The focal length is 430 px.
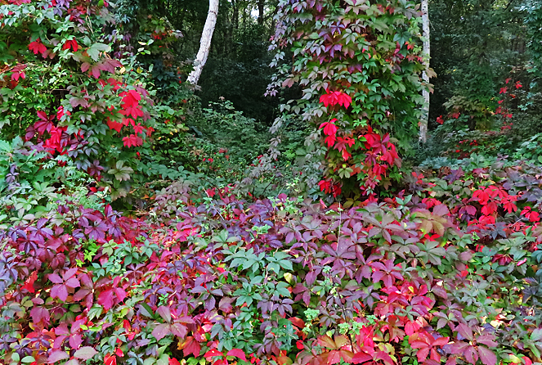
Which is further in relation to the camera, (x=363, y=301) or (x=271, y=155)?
(x=271, y=155)

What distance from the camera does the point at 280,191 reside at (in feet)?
13.7

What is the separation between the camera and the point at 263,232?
2.86 meters

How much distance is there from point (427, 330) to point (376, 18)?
270cm

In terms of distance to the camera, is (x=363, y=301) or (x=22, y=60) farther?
(x=22, y=60)

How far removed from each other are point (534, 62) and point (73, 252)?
737cm

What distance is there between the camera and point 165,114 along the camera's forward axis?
19.9 ft

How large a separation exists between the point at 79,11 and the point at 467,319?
375 cm

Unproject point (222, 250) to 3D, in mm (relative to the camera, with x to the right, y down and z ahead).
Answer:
(-304, 428, 2775)

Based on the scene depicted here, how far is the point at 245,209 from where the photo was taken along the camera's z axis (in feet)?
11.4

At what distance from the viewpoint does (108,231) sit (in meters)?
3.02

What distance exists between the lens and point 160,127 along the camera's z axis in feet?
17.0

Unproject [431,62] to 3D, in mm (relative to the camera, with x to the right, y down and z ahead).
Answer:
(5139, -3838, 13657)

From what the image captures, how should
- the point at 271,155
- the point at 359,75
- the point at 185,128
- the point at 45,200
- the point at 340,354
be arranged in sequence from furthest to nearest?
the point at 185,128 → the point at 271,155 → the point at 359,75 → the point at 45,200 → the point at 340,354

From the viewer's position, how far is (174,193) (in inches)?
148

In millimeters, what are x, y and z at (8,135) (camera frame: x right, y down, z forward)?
(-2190, -394, 3724)

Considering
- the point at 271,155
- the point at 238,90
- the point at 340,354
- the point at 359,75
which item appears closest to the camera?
the point at 340,354

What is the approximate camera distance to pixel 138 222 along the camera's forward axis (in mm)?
3536

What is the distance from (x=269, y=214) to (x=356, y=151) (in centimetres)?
126

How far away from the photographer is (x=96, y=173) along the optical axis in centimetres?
368

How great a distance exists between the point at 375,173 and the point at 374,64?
950 mm

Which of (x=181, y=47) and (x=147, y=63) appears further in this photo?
(x=181, y=47)

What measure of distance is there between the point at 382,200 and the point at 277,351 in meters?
2.20
